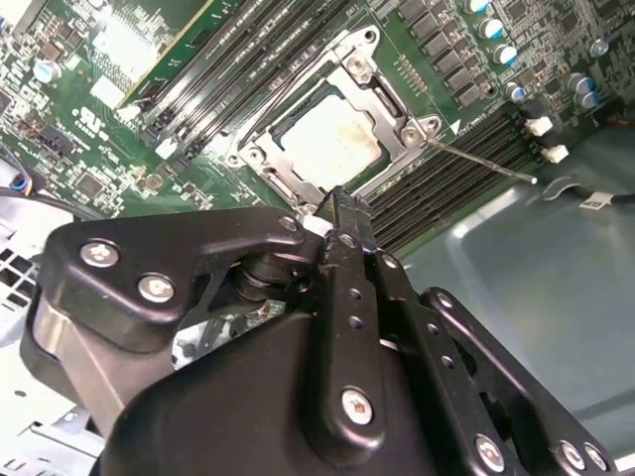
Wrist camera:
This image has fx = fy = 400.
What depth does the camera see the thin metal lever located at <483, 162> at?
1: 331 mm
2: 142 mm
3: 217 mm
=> 3: 217 mm
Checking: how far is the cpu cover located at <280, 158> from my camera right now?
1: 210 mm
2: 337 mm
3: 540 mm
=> 1: 210 mm
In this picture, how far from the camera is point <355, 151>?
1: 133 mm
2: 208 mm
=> 2: 208 mm
